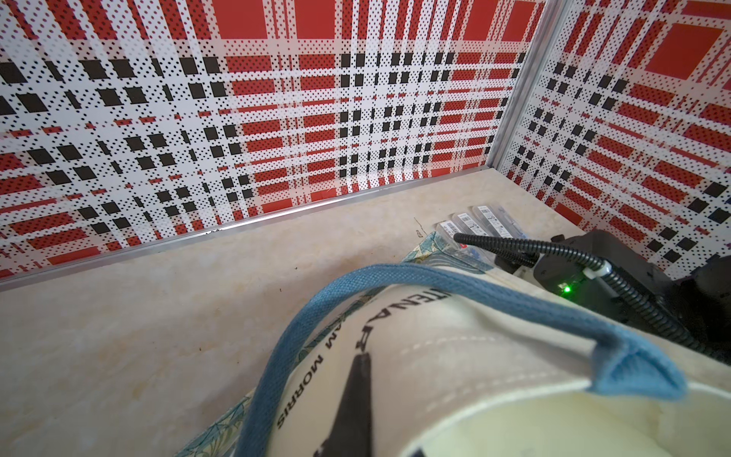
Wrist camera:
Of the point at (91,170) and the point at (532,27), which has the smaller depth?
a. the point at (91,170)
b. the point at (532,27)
a.
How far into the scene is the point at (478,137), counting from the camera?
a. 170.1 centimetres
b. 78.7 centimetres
b.
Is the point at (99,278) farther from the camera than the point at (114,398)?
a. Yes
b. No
a.
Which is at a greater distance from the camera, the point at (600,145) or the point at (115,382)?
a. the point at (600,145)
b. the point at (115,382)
a.
